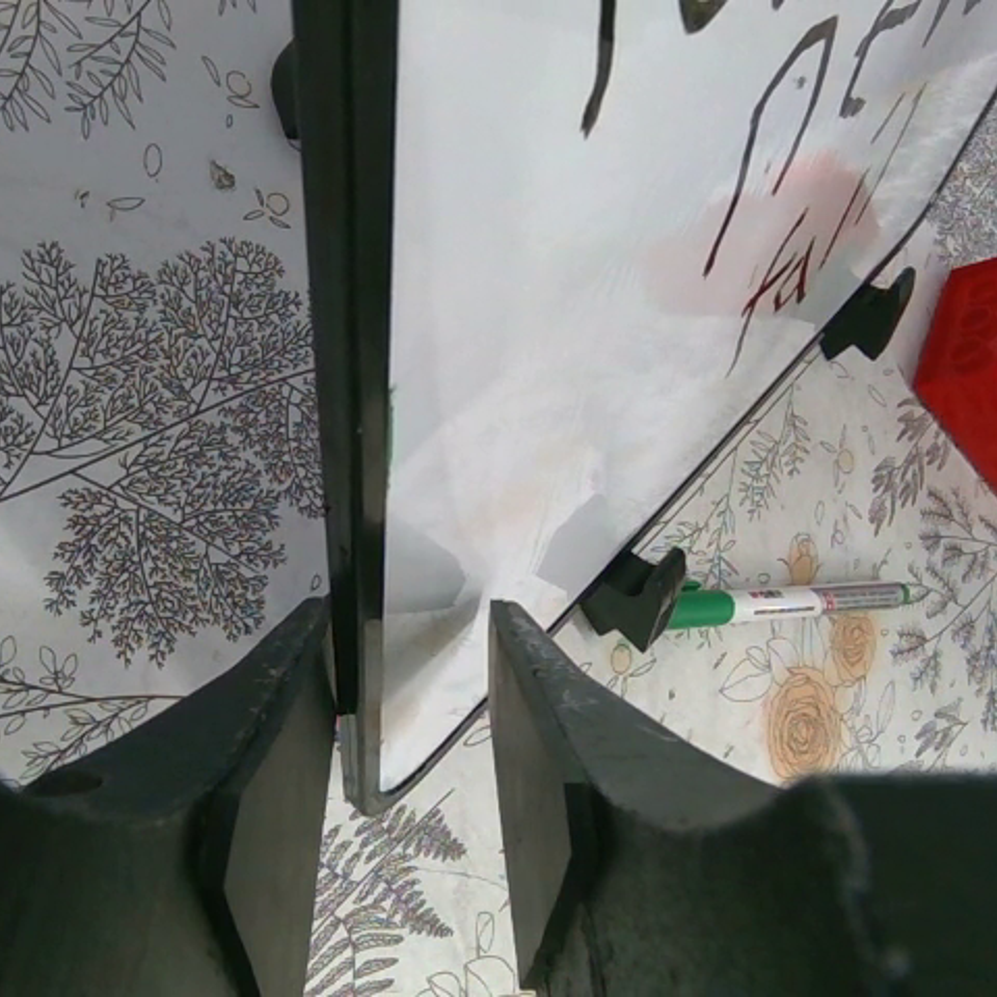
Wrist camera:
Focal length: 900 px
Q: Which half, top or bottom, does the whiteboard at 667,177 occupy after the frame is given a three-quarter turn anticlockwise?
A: bottom
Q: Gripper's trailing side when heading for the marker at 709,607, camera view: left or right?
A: left
